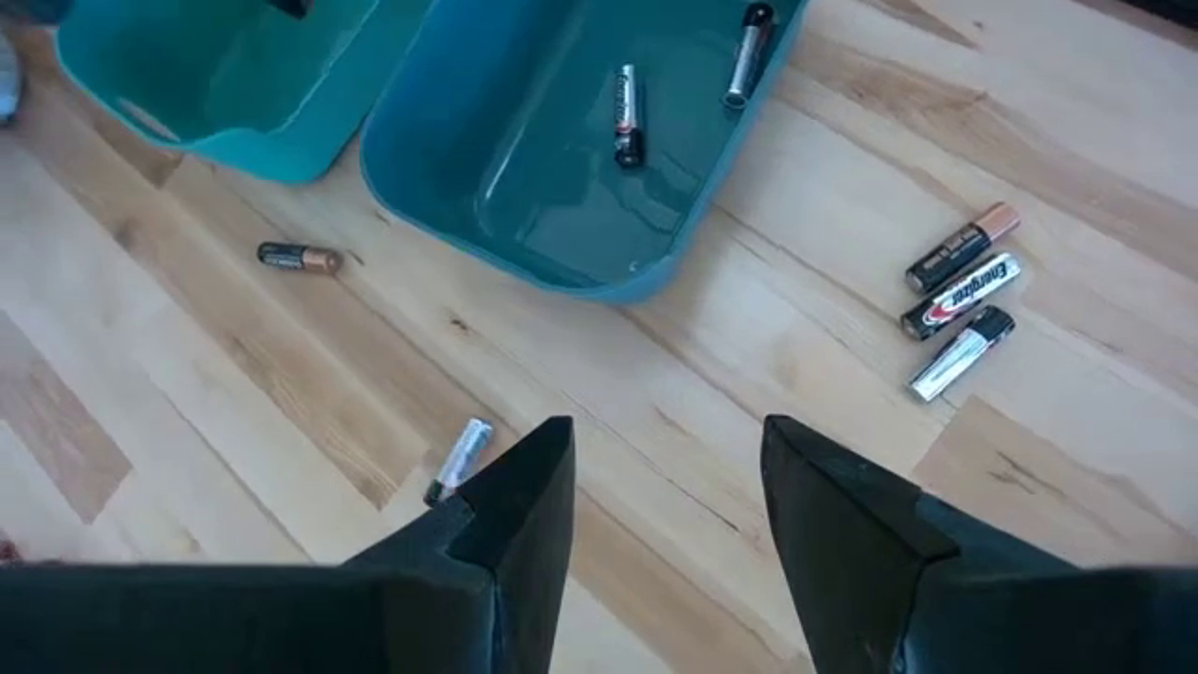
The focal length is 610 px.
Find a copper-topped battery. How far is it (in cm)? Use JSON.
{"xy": [976, 236], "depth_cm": 25.8}
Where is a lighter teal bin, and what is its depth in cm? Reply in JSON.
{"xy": [244, 83], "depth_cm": 38.9}
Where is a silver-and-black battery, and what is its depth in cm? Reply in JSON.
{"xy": [629, 137], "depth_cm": 30.1}
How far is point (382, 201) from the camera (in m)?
0.250
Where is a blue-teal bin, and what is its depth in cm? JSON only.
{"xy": [489, 141], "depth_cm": 32.5}
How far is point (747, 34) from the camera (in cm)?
29.6
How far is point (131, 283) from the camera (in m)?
0.385
